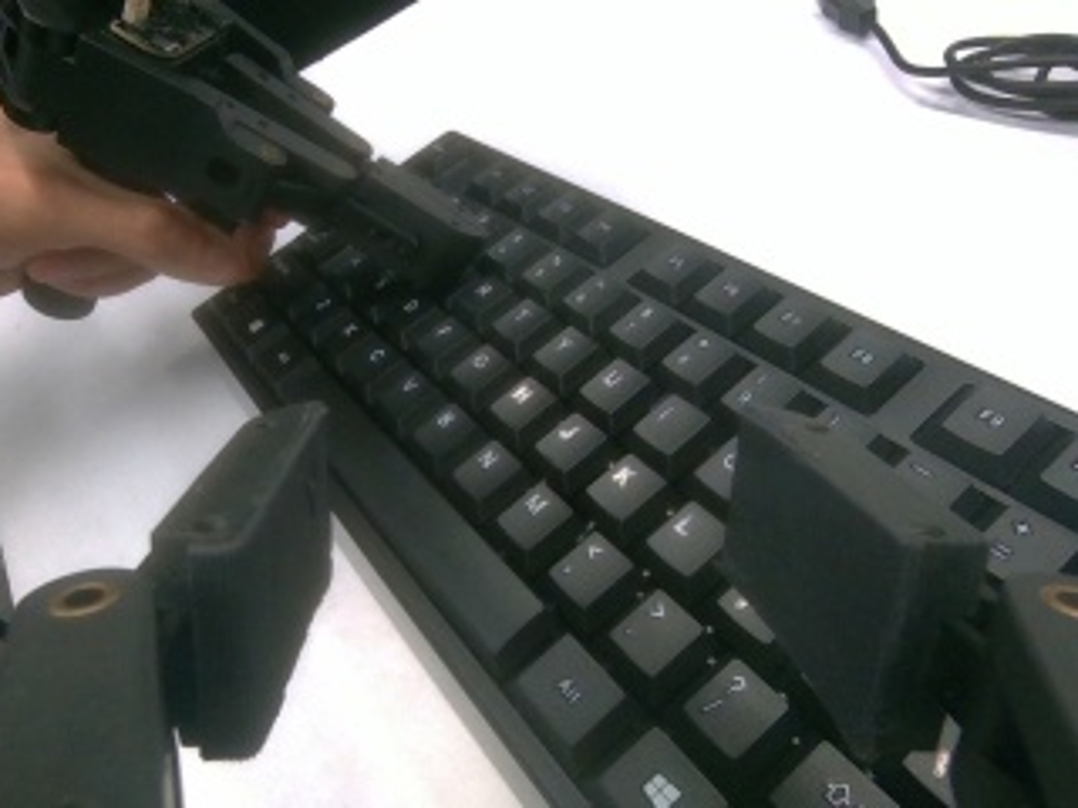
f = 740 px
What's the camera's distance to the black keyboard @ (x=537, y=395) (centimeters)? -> Estimated at 18.8 cm.
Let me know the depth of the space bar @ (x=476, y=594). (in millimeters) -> About 160 mm.
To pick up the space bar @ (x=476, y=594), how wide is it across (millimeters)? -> Somewhere near 17 mm.
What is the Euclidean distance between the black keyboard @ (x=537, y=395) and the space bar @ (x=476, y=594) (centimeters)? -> It's about 5.5 cm.
